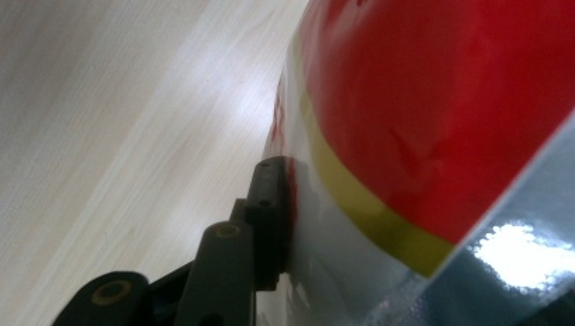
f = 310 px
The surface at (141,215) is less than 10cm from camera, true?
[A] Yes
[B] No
[B] No
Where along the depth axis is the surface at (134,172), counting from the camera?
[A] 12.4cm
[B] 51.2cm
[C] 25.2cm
[C] 25.2cm
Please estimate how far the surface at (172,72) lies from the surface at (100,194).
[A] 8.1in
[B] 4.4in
[B] 4.4in
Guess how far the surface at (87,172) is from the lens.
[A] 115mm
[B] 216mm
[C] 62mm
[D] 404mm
[B] 216mm
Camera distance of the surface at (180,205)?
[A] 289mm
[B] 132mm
[A] 289mm
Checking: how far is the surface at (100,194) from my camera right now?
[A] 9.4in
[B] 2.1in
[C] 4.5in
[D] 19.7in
[A] 9.4in
